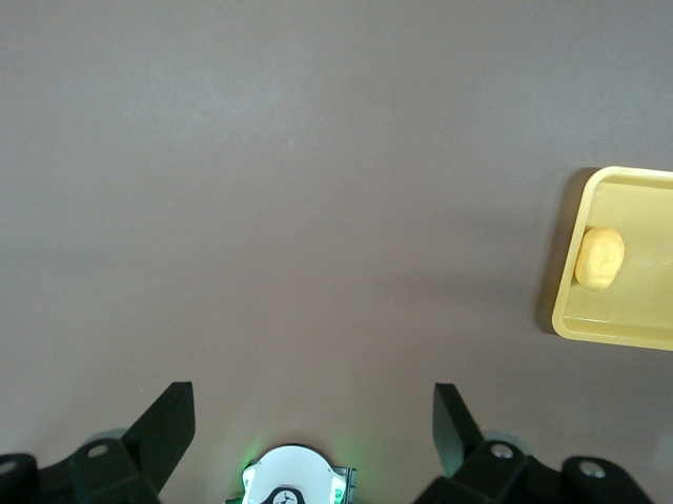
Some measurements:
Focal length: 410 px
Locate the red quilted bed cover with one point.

I can't see the red quilted bed cover here.

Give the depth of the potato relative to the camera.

The camera is 585 mm from the potato.

